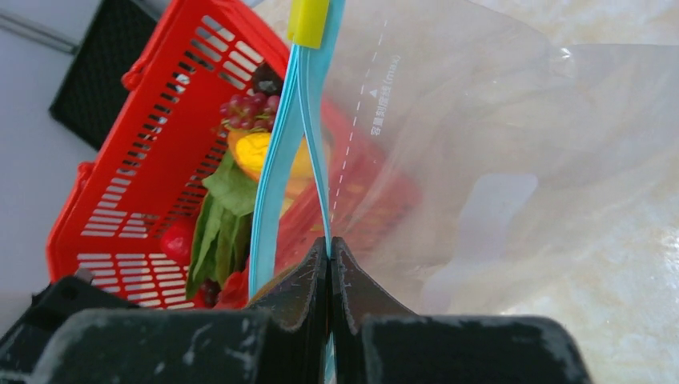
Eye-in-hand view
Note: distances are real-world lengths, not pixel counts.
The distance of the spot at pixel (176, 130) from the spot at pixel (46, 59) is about 0.566 metres.
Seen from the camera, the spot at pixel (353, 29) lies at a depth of 0.426 metres.
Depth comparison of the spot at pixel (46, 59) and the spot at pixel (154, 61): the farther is the spot at pixel (46, 59).
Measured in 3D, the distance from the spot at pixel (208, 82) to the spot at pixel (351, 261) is 0.414 metres.
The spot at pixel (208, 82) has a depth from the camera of 0.448 metres.
